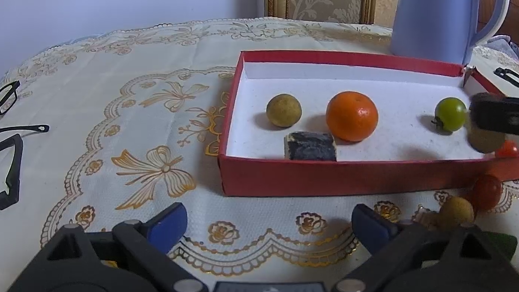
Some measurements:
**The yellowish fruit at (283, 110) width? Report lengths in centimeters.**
2.8 cm.

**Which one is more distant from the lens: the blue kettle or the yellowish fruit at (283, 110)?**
The blue kettle.

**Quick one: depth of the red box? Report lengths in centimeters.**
21.6 cm.

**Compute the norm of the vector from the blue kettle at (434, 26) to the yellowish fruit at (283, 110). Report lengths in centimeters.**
30.8 cm.

